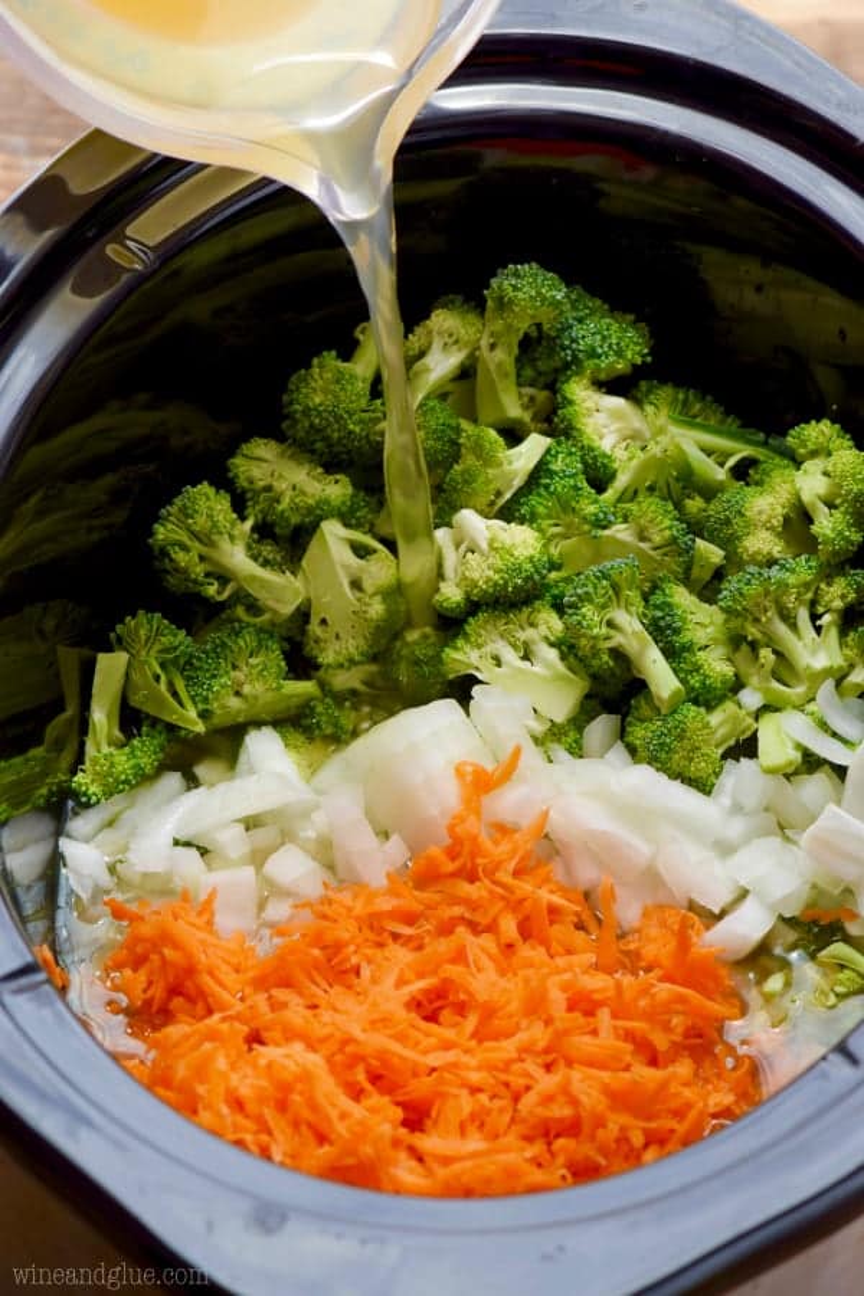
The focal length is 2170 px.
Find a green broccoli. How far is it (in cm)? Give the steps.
Position in the image: (506, 336)
Edges: (490, 425), (532, 264)
Apparent size = sqrt((532 - 490)^2 + (425 - 264)^2) = 166 px
True size: about 5.1 cm
Depth = focal length * true size / apparent size = 2170 * 5.1 / 166 = 66.7 cm
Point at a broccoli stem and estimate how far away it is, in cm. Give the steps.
Position in the image: (107, 703)
Edges: (88, 759), (114, 653)
Apparent size = sqrt((114 - 88)^2 + (759 - 653)^2) = 109 px
True size: about 3.3 cm
Depth = focal length * true size / apparent size = 2170 * 3.3 / 109 = 65.7 cm
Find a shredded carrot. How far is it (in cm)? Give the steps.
Position in the image: (442, 1026)
Edges: (126, 1008), (753, 1066)
Apparent size = sqrt((753 - 126)^2 + (1066 - 1008)^2) = 630 px
True size: about 16.4 cm
Depth = focal length * true size / apparent size = 2170 * 16.4 / 630 = 56.5 cm
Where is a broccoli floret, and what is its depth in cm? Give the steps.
Position in the image: (684, 448)
Edges: (618, 458), (763, 437)
Apparent size = sqrt((763 - 618)^2 + (458 - 437)^2) = 147 px
True size: about 4.5 cm
Depth = focal length * true size / apparent size = 2170 * 4.5 / 147 = 66.4 cm
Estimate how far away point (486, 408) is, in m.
0.668
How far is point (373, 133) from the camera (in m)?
0.577
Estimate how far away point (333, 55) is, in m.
0.557
